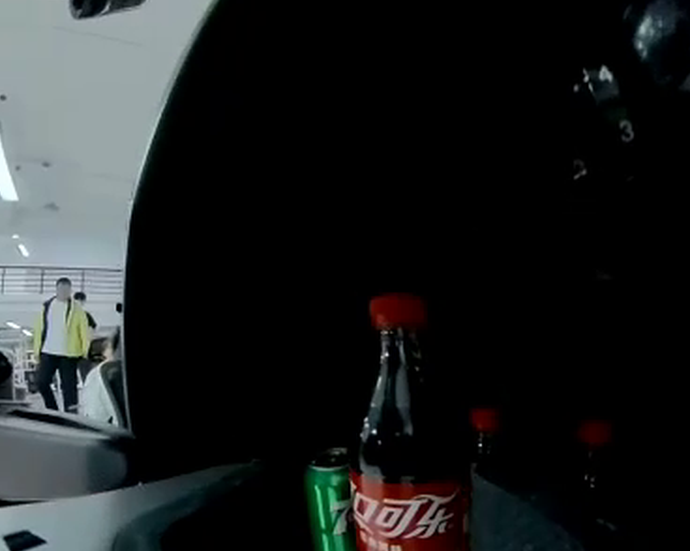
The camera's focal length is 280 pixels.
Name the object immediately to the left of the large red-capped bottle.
It is a green drink can.
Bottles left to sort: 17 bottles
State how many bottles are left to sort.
There are 17 bottles left to sort.
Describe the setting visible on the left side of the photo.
It is a bright indoor space with white walls, ceiling lights and a railing in the background.
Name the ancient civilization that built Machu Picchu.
Machu Picchu was built by the Inca civilization.
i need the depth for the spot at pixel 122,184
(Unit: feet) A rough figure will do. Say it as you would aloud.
nine feet
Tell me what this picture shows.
A cola bottle with a red cap stands beside a green can in a dark area, with more red-capped bottles behind and people in a bright room on the left.
